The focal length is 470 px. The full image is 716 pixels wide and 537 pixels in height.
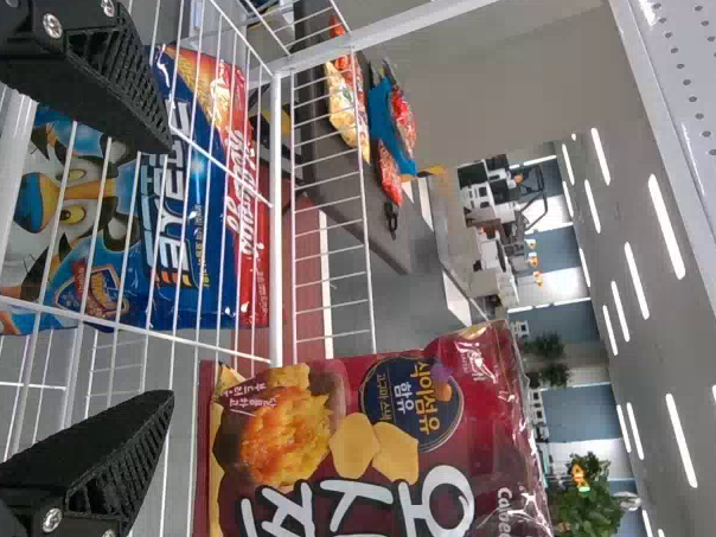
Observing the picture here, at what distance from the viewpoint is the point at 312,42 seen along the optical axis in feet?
4.021

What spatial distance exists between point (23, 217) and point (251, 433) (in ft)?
0.918

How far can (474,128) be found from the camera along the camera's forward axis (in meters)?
2.198

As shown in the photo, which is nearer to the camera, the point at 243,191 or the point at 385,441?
the point at 385,441

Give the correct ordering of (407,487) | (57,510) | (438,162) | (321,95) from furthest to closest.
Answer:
(438,162) > (321,95) > (407,487) > (57,510)

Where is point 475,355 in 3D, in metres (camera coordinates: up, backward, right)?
(-0.063, -0.339, 0.086)

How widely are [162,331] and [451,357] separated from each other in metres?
0.263

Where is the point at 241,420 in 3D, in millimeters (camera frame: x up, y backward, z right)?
(-107, -329, -82)

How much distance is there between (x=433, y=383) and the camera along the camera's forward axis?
32.6 centimetres

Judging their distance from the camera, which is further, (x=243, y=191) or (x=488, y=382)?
(x=243, y=191)

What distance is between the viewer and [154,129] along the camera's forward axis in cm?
14.5

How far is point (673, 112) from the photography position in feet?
1.198

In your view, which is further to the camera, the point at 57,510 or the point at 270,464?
the point at 270,464

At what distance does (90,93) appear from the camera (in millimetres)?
120

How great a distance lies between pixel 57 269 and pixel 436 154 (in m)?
2.145

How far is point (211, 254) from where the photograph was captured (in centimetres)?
42.8

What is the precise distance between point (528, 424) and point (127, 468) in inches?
11.32

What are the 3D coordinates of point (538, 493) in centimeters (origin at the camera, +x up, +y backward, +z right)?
(-15.7, -32.1, 12.5)

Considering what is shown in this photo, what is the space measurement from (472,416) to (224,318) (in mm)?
235

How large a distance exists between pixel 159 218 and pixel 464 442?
307 mm

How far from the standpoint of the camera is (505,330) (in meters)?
0.344

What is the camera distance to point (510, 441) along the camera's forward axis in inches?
12.61

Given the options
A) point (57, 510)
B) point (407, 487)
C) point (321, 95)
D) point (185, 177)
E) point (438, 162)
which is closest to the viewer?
point (57, 510)
